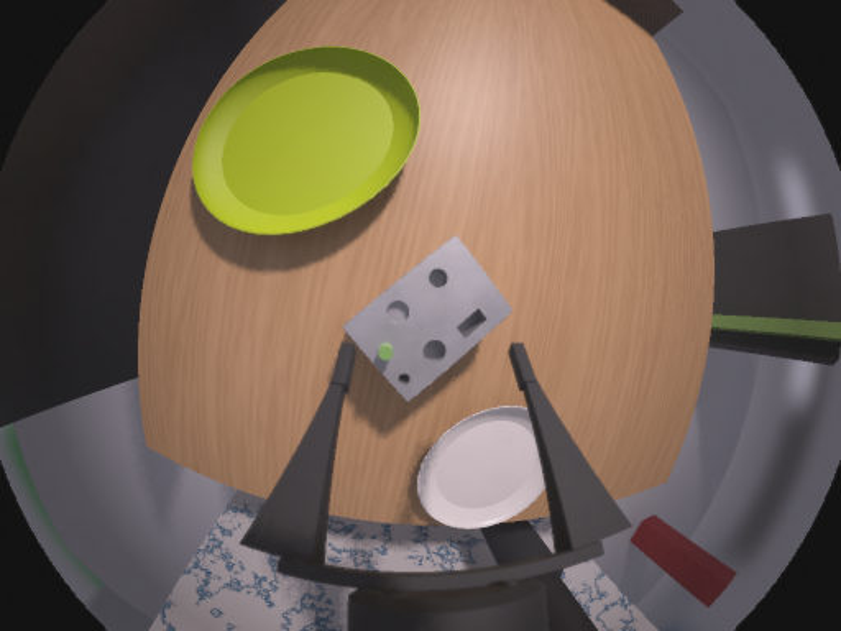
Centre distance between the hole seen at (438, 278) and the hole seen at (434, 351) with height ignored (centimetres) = 5.0
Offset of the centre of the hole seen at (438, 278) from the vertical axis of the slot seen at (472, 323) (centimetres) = 3.9
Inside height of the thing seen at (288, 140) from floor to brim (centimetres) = 2.3
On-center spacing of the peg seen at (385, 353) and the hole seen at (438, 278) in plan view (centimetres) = 6.0
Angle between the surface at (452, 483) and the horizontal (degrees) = 0
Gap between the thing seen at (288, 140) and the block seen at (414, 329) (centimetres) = 6.3
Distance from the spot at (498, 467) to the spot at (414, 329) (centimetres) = 17.8
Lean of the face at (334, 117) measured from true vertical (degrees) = 90
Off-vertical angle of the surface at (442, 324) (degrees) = 90
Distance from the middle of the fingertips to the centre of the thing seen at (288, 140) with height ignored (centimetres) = 21.8
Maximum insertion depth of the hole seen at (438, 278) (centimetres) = 1.2
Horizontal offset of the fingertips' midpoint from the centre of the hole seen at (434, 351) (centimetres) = 1.2
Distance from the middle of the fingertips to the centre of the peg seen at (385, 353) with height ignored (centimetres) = 2.6
